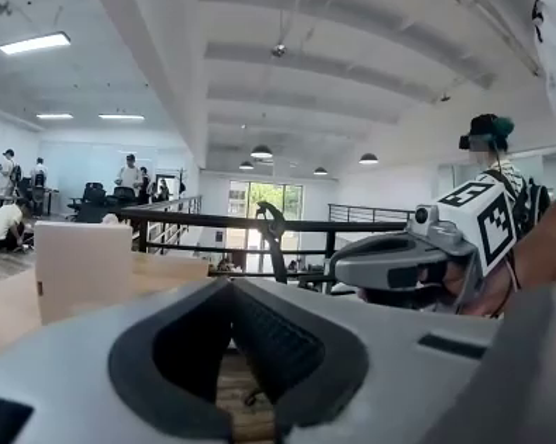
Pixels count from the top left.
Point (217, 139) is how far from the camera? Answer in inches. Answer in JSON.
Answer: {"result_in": 213.9}
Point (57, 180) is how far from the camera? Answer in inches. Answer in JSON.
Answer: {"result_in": 153.6}
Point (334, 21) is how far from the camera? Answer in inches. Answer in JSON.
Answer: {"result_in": 79.3}
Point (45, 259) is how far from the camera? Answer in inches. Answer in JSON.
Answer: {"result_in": 12.4}
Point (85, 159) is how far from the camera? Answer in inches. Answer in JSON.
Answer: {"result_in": 162.0}
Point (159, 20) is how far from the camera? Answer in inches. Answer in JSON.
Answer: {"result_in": 34.3}
